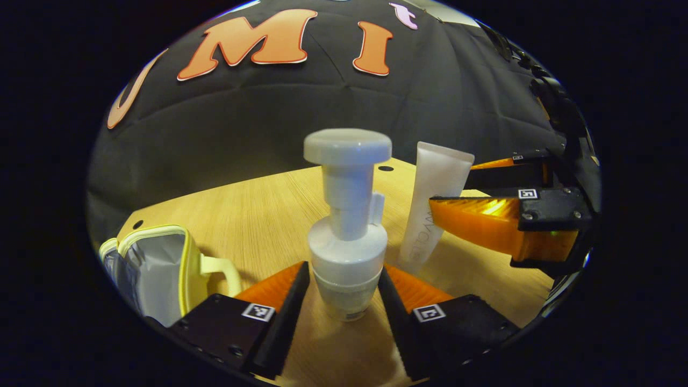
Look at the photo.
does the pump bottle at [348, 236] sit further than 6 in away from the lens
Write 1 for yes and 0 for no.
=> 0
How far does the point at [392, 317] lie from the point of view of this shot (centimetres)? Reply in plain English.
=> The camera is separated from the point at [392, 317] by 8.0 cm.
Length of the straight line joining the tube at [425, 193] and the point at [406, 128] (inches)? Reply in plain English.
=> A straight line from the tube at [425, 193] to the point at [406, 128] would be 26.6 in long.
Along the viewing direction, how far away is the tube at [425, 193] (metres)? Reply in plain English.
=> The estimated depth of the tube at [425, 193] from the camera is 0.152 m.
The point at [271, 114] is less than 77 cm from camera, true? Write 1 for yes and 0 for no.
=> 1
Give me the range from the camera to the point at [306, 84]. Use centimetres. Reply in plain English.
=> The point at [306, 84] sits 40.3 cm from the camera.
